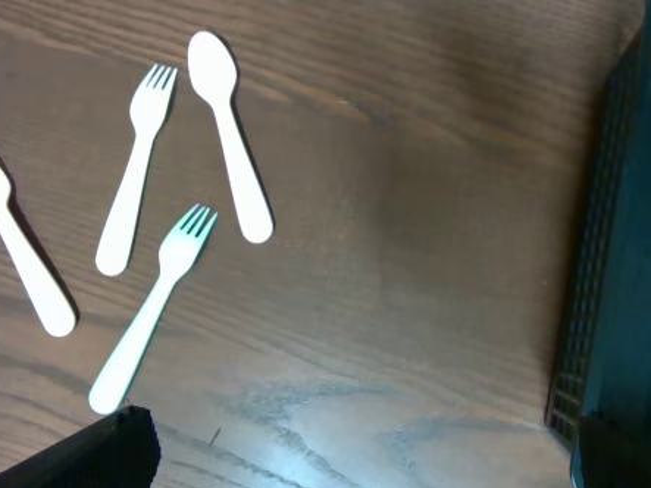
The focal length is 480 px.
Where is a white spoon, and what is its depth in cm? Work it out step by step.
Position in the image: (213, 71)
Edge pixels: (203, 31), (255, 242)
Apparent size = sqrt((255 - 203)^2 + (242 - 31)^2) = 217 px
Real size: about 16.4 cm
Depth = focal length * real size / apparent size = 480 * 16.4 / 217 = 36.3 cm
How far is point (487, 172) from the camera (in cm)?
34.1
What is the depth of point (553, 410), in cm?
31.1
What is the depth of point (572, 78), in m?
0.347
